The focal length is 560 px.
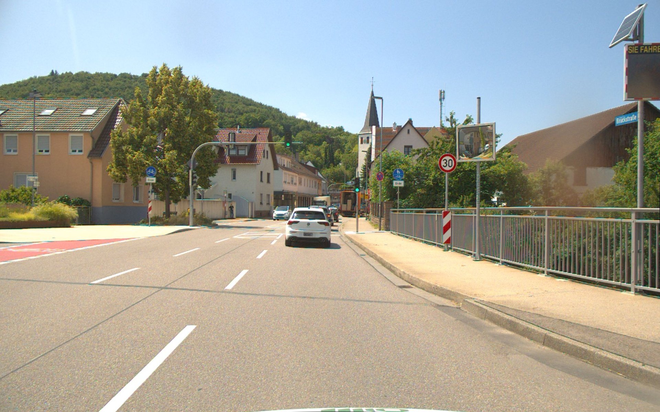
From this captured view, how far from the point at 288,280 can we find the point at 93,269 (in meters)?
4.75

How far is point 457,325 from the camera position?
7.06 meters

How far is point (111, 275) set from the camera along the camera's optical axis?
1146 cm

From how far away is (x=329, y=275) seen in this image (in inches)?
477

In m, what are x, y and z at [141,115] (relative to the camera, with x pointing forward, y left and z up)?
(38.58, 13.49, 5.75)

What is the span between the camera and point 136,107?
38.3 metres

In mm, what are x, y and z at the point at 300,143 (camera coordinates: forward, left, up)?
(35023, 2168, 3562)

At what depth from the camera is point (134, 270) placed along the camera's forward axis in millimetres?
12544

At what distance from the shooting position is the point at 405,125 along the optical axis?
68.0 metres

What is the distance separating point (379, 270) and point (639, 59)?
7150 mm

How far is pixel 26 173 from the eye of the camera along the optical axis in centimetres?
4226

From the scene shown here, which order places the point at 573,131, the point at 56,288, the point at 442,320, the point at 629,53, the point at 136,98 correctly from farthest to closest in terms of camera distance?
1. the point at 573,131
2. the point at 136,98
3. the point at 56,288
4. the point at 629,53
5. the point at 442,320

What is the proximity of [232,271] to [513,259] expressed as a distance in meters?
6.37

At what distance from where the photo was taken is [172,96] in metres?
38.1

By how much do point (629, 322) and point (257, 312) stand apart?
15.6 ft

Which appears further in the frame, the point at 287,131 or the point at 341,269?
the point at 287,131

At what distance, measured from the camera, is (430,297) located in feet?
30.4

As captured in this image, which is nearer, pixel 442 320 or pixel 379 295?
pixel 442 320

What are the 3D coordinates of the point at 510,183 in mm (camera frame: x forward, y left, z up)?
(33359, -10521, 1114)

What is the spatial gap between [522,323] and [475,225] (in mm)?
8732

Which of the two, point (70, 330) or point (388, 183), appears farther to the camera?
point (388, 183)

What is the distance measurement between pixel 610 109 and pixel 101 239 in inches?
1722

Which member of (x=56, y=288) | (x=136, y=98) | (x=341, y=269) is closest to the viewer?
(x=56, y=288)
